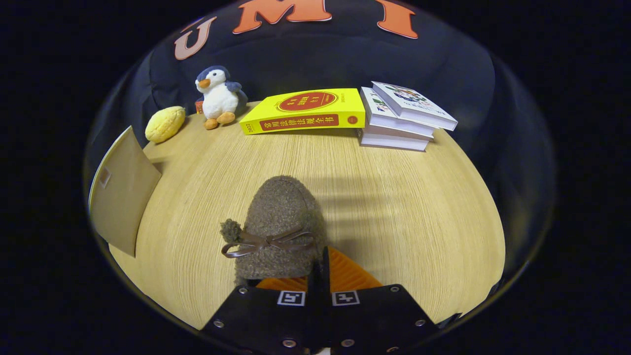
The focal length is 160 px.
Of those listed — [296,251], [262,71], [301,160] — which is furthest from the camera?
[262,71]

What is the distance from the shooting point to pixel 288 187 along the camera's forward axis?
0.168 metres

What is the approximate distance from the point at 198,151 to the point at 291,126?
0.799 ft

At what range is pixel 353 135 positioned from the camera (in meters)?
0.324

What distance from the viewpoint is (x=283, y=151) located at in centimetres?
29.2

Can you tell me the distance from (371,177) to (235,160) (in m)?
0.252

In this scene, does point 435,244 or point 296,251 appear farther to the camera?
point 435,244

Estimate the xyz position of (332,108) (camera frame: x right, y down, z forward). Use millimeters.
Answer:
(22, -165, 279)

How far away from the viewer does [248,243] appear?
0.116 metres

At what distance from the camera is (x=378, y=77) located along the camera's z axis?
1.374 feet

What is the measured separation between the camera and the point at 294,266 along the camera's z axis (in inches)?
3.99

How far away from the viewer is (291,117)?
0.287m

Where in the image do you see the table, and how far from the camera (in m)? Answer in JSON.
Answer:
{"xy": [418, 207], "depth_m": 0.215}

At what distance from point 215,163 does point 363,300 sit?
0.343 meters

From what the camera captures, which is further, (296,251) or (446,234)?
(446,234)

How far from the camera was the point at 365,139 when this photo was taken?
11.63 inches

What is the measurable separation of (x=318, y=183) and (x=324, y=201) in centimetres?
3.6

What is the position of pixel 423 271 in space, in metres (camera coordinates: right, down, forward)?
(0.136, 0.134, 0.152)
